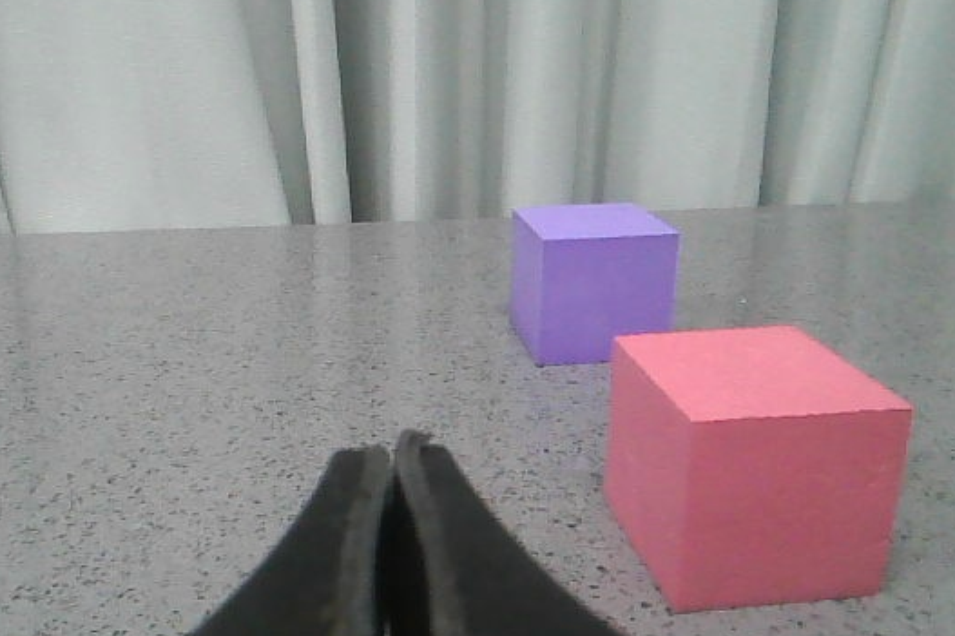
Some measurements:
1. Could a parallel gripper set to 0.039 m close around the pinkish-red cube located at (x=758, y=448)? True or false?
False.
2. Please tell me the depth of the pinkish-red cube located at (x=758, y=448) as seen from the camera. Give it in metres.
Roughly 0.231 m.
